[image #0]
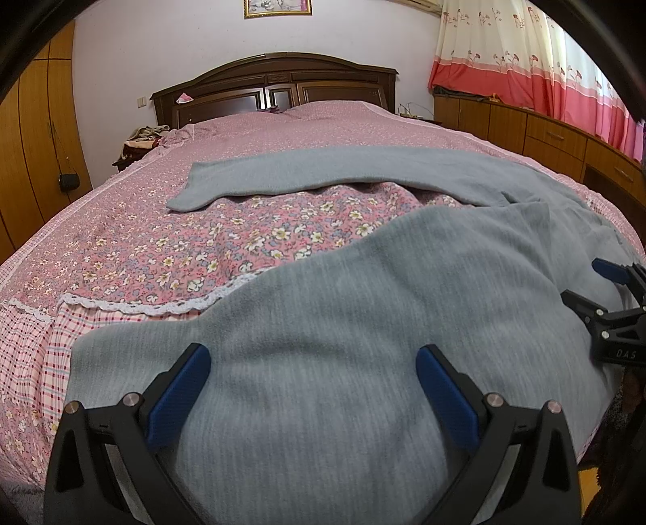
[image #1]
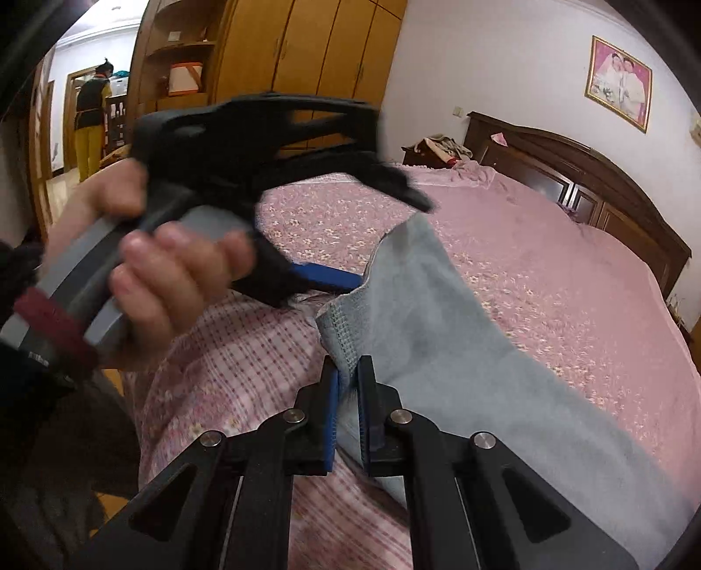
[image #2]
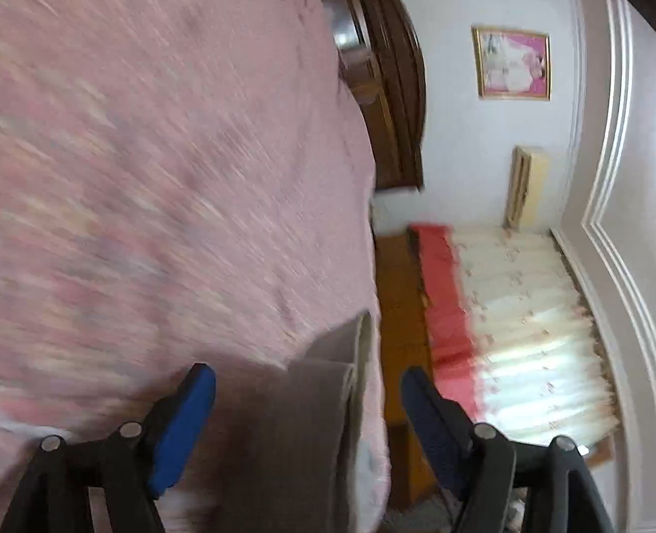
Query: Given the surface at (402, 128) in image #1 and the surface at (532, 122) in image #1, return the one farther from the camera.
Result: The surface at (402, 128) in image #1
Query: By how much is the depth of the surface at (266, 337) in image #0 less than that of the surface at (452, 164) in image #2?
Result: 2055mm
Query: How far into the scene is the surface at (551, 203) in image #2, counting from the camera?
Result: Roughly 2298mm
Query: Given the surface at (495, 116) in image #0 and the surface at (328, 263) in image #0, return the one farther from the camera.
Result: The surface at (495, 116) in image #0
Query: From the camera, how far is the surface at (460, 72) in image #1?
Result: Roughly 1464mm
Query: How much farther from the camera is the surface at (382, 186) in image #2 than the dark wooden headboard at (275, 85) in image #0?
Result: 780mm
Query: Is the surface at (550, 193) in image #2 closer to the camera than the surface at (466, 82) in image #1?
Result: Nope
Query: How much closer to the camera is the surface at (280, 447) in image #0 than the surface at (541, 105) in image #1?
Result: 1114mm
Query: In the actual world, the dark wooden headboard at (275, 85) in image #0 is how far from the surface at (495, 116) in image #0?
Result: Roughly 1729mm
